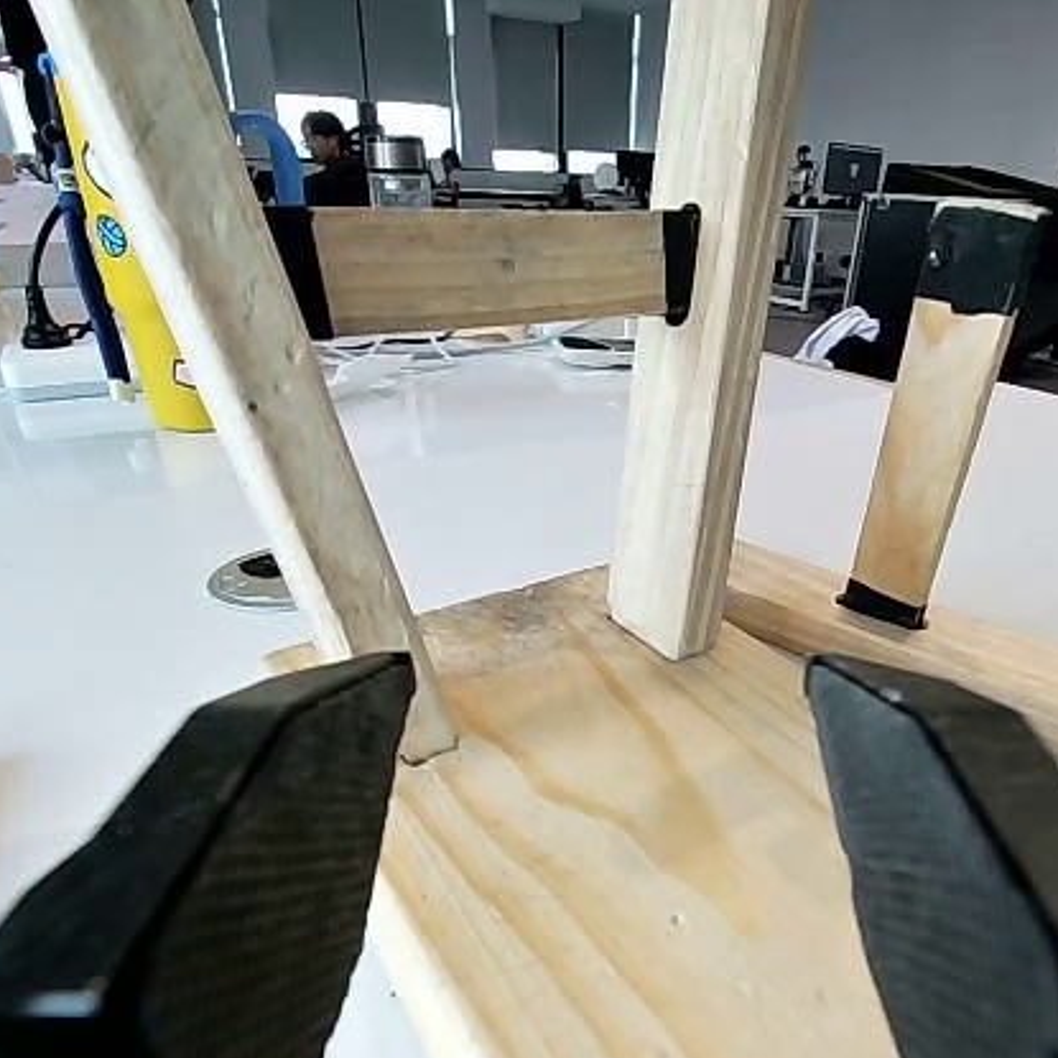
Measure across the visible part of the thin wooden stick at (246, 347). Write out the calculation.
Real span: about 2.1 cm
Edge pixels: (192, 371), (302, 324)
Span in the image = sqrt((302 - 192)^2 + (371 - 324)^2) = 120 px
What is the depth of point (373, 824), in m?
0.089
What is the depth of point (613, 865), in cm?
15.8
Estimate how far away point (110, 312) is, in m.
0.501
